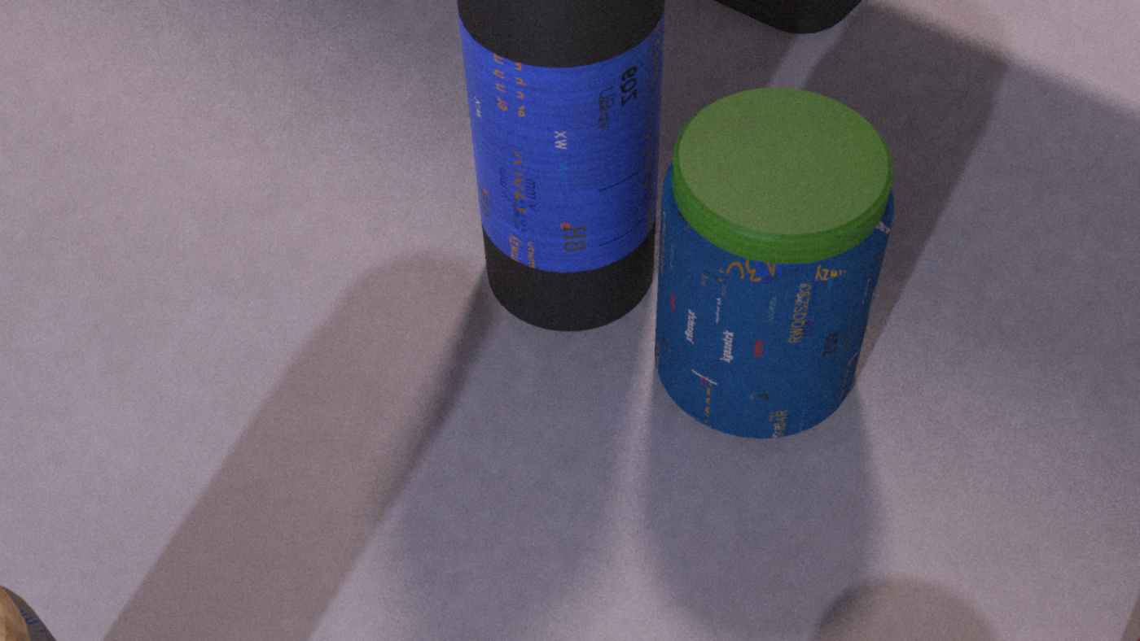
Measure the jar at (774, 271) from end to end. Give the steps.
Physical size: about 13.9 cm
Opposite edges: (766, 437), (783, 88)
Apparent size = sqrt((783 - 766)^2 + (437 - 88)^2) = 349 px
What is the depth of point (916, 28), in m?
0.703
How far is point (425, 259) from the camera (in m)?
0.610
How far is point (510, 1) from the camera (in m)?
0.446
